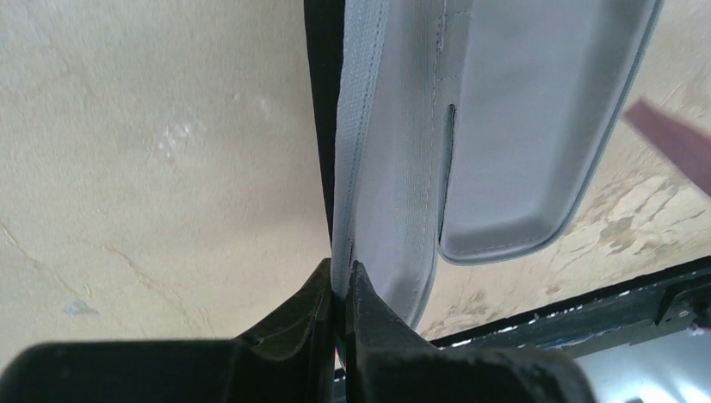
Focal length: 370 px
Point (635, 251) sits 30 cm from the camera.
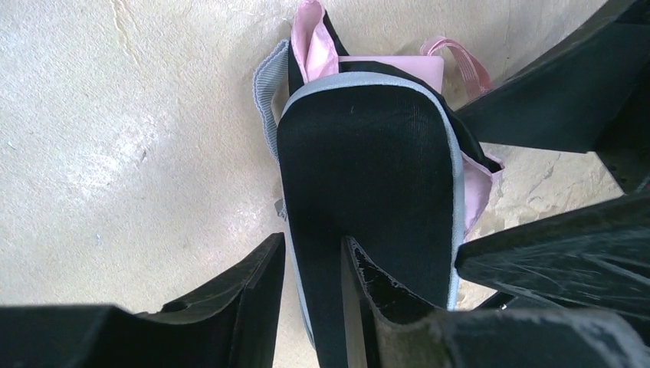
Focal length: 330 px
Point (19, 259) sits 17 cm from the camera.
